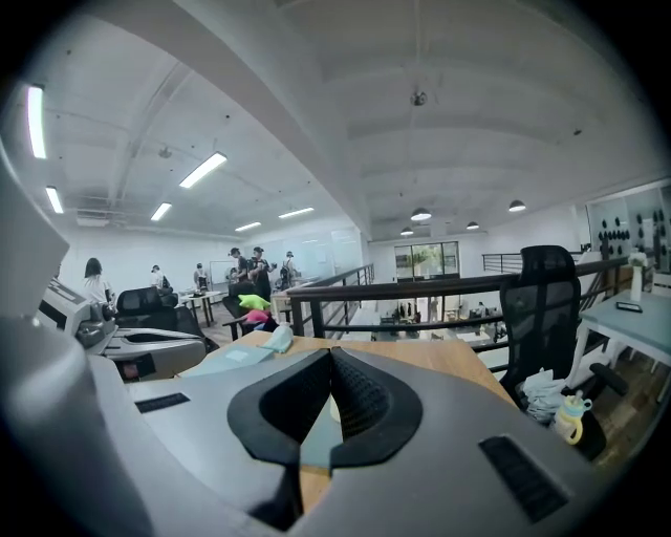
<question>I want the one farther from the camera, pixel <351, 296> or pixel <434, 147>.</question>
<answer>pixel <434, 147></answer>
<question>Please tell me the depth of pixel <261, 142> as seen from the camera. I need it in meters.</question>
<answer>2.41</answer>
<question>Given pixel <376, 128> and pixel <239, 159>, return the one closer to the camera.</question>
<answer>pixel <376, 128></answer>
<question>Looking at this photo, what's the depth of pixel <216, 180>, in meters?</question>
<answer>3.22</answer>
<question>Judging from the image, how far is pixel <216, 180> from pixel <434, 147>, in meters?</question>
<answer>5.25</answer>
